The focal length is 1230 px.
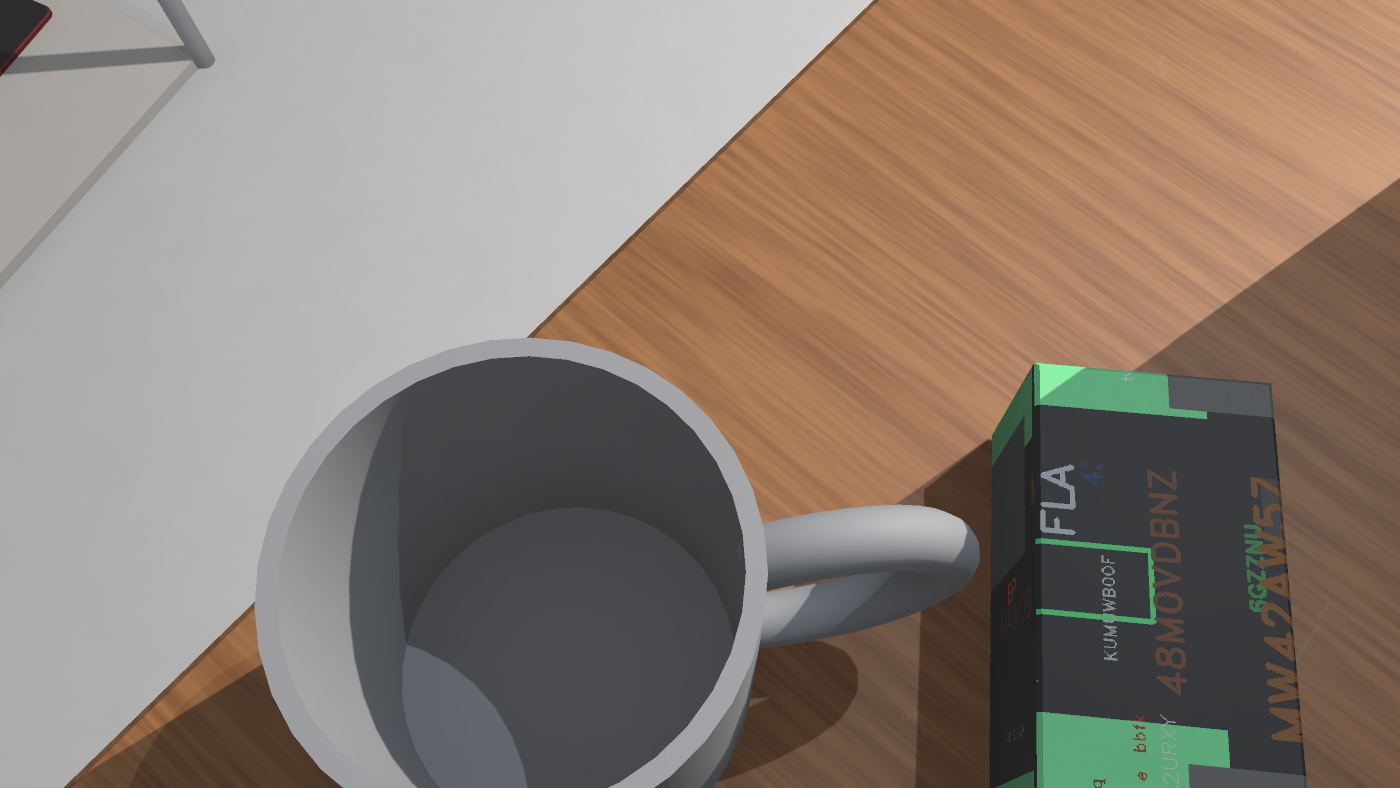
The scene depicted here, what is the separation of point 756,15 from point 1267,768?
1.323m

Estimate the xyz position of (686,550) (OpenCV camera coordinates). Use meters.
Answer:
(-0.003, 0.031, 0.241)

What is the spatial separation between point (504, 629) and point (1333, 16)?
0.796 feet

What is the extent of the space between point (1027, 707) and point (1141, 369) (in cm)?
9.0

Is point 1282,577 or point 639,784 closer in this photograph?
point 639,784

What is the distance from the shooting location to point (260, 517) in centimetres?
118.7

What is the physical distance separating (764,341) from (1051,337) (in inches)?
2.43

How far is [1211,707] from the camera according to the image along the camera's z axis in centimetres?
19.6

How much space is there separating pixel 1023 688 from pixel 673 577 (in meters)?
0.070

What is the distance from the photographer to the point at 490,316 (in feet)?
4.165

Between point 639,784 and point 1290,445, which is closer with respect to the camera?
point 639,784

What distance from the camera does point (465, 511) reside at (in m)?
0.228

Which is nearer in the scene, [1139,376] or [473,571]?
[1139,376]

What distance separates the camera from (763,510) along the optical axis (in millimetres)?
249

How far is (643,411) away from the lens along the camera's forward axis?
0.610 ft

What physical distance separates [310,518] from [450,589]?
6.7 cm

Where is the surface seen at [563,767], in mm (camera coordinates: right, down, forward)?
(-25, 69, 226)

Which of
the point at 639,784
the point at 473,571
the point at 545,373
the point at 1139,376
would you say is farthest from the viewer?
the point at 473,571

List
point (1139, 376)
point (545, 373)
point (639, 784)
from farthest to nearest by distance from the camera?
point (1139, 376) > point (545, 373) > point (639, 784)

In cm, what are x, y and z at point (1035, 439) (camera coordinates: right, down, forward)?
(5.9, 0.8, 21.5)

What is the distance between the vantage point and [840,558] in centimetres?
17.7

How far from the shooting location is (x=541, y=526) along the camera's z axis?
0.244 meters

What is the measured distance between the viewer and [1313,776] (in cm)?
22.8
